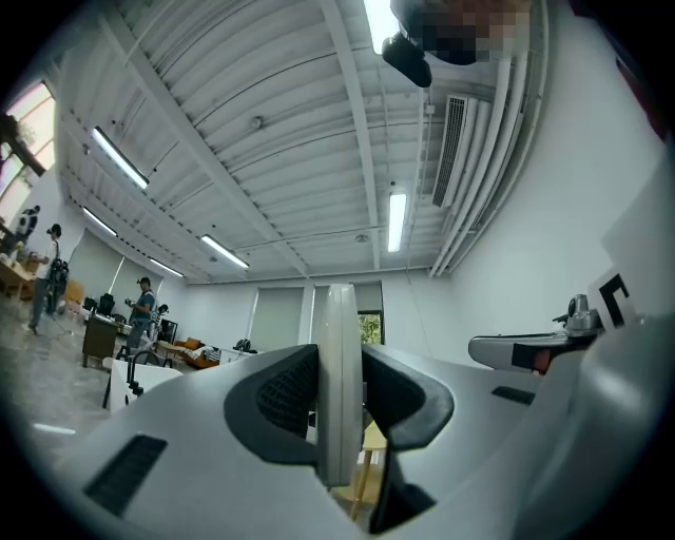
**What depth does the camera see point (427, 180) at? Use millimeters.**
It's roughly 1898 mm from the lens.

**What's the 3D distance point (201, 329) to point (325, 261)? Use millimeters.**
Roughly 5202 mm in a straight line.

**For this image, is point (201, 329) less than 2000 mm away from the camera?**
No.

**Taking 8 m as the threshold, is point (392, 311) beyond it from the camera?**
No.

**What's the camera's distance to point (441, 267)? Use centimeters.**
Depth: 324.4 cm.

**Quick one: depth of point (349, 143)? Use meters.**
1.566 m or so.

